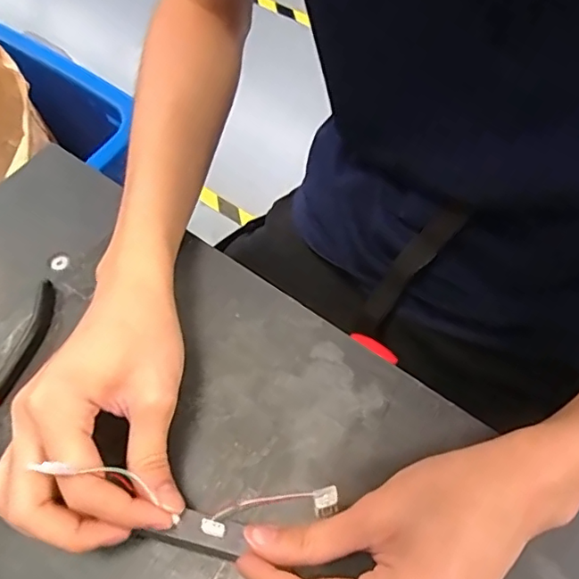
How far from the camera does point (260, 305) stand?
1.178 ft

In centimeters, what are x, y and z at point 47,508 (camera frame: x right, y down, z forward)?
(-11.3, 10.3, 25.5)

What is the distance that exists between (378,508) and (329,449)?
0.211 feet

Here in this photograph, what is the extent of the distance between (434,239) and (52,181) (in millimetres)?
303

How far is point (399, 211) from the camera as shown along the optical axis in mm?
458

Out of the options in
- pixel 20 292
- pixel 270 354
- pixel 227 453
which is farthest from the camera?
pixel 20 292

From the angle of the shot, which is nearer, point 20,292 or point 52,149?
point 20,292

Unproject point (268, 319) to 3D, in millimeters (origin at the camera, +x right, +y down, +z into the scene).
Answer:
(-13, 20, 354)

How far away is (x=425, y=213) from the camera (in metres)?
0.445

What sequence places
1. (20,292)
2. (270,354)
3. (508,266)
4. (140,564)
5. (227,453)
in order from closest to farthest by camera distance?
1. (140,564)
2. (227,453)
3. (270,354)
4. (20,292)
5. (508,266)

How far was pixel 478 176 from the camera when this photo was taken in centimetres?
40.9

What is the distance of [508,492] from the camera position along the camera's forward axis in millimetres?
241

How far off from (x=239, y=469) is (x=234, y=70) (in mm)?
298

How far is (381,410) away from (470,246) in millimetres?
181

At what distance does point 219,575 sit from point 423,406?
145 mm

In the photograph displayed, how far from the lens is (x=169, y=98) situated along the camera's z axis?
374 mm

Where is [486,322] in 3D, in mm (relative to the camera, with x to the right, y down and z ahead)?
(165, 28, 452)

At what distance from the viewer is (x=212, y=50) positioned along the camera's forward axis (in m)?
0.405

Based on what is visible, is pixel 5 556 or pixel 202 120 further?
pixel 202 120

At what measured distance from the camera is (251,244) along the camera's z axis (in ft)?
1.966

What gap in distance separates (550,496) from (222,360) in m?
0.194

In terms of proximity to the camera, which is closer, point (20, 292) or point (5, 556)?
point (5, 556)

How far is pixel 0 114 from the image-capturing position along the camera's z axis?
93.9cm
